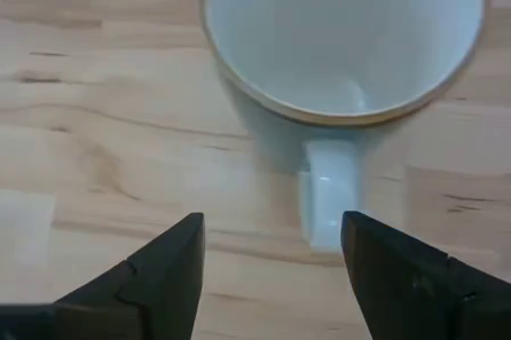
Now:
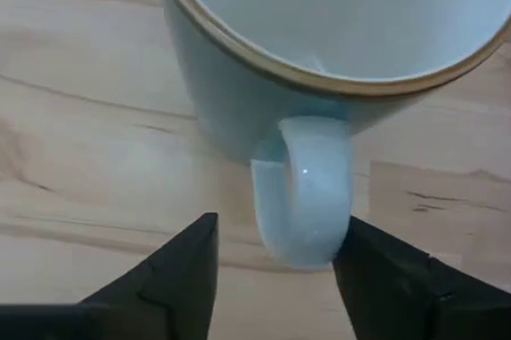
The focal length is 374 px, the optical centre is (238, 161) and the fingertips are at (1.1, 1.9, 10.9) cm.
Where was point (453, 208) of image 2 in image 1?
[491, 209]
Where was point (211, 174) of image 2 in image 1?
[264, 183]
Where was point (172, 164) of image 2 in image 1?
[235, 176]
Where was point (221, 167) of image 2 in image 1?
[272, 177]
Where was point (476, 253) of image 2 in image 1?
out of view
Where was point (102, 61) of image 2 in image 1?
[180, 97]
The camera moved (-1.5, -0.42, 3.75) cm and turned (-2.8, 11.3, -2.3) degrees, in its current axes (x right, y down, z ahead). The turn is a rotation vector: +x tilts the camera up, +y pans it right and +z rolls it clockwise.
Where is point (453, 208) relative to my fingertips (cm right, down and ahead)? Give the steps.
Same point in image 1: (491, 209)
Lens distortion: small
Corrected for the turn = (491, 209) rotated by (2.8, -11.3, 2.3) degrees = (393, 194)
Parallax in x = 393 - 453 = -60 px
Pixels from centre = 393 - 238 = 155 px
Depth = (focal length * move right - pixels from centre * move ahead) / parallax = (374 * (-1.5) - 155 * 3.75) / (-60) = (-561 - 581.25) / (-60) = -1142.25 / (-60) = 19.0 cm
Right of the camera = (x - centre x) * depth / focal length = (453 - 238) * 19.0 / 374 = 10.9 cm
Down from the camera = (y - centre y) * depth / focal length = (208 - 161) * 19.0 / 374 = 2.4 cm
Offset = (right, down, depth) - fingertips = (10.9, 2.4, 19.0) - (1.1, 1.9, 10.9) = (9.8, 0.5, 8.1) cm
Would closing now pinch that exact spot? no
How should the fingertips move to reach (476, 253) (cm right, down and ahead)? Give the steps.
Same point in image 1: out of view, so can't triangulate
Depth ~ 19.1 cm
Right of the camera ~ 12.3 cm
Down from the camera ~ 4.8 cm
Offset = (right, down, depth) - fingertips = (12.3, 4.8, 19.1) - (1.1, 1.9, 10.9) = (11.2, 2.9, 8.2) cm
Would closing now pinch that exact spot? no
